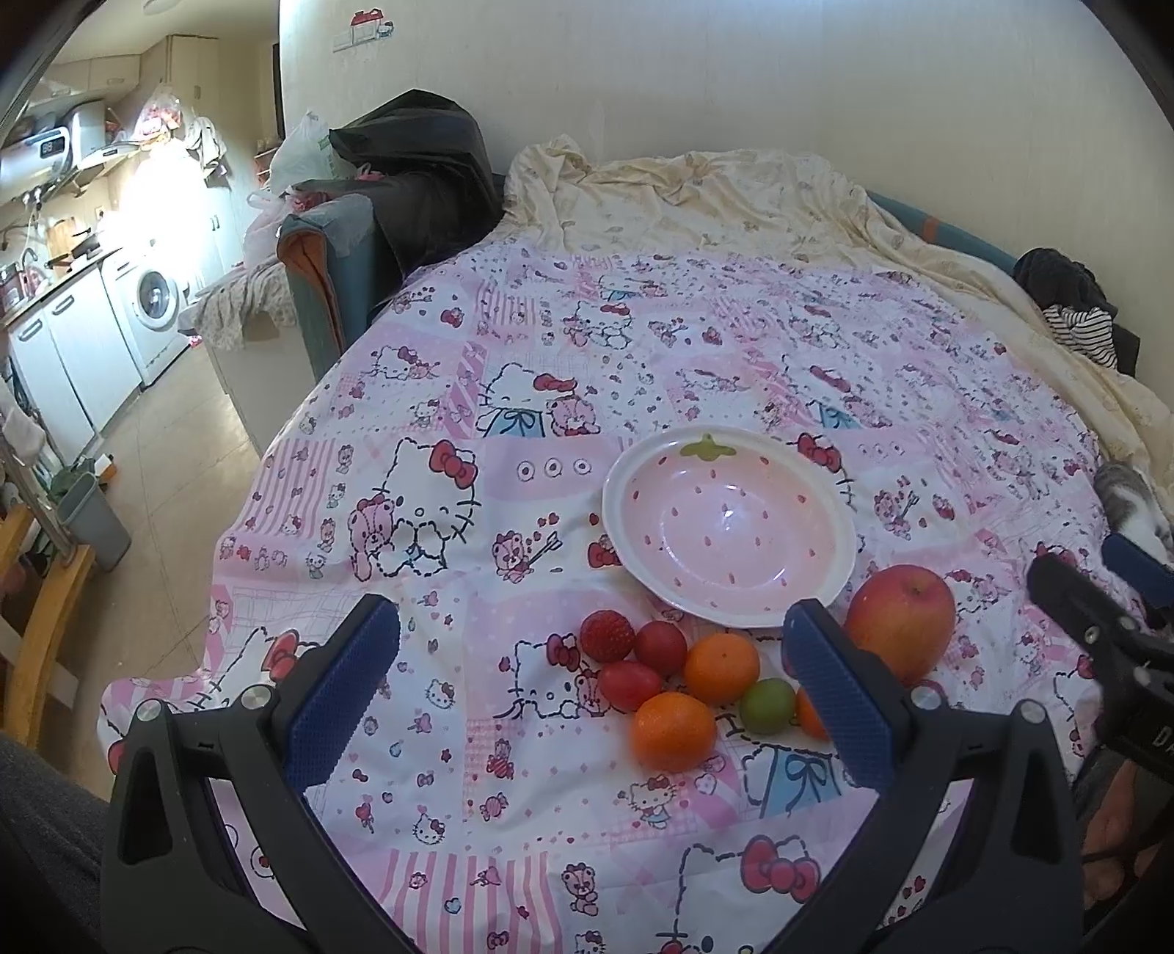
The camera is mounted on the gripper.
For my lab report, what is the width of the strawberry?
(A) 4.7 cm (B) 3.1 cm
(B) 3.1 cm
